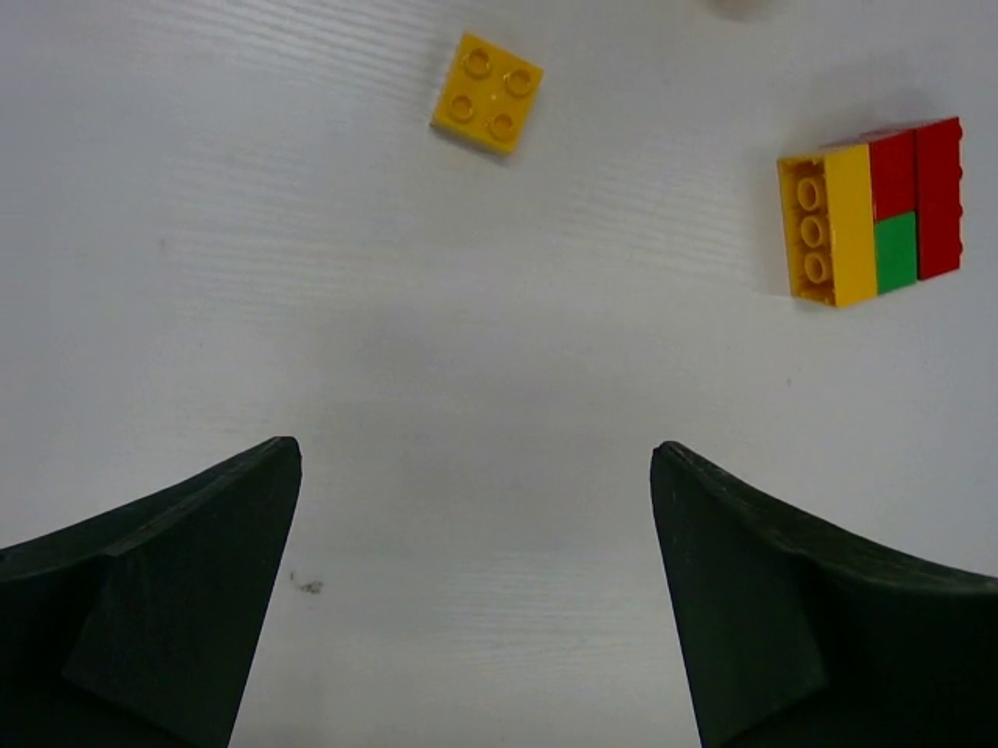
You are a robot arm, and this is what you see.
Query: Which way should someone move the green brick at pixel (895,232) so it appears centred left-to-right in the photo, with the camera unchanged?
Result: Left.
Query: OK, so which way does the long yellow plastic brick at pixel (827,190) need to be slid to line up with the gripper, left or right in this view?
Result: Left.
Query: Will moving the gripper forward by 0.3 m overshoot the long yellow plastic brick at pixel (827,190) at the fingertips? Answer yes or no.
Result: Yes.
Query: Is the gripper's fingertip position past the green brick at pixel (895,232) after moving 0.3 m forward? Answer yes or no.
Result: Yes.
